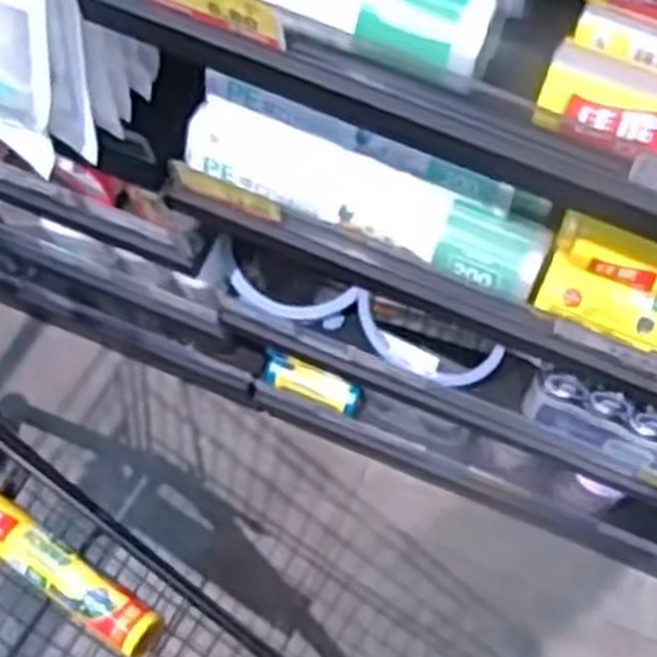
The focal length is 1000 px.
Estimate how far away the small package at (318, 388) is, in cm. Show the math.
Opposite edges: (264, 366), (359, 404)
Actual size ~ 13.9 cm
Size in the image = sqrt((359 - 264)**2 + (404 - 366)**2) = 102 px
Depth = focal length * actual size / size in the image = 1000 * 13.9 / 102 = 136.3 cm
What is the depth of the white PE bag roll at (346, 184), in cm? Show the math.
Opposite edges: (190, 123), (539, 270)
Actual size ~ 29.7 cm
Size in the image = sqrt((539 - 190)**2 + (270 - 123)**2) = 379 px
Depth = focal length * actual size / size in the image = 1000 * 29.7 / 379 = 78.4 cm
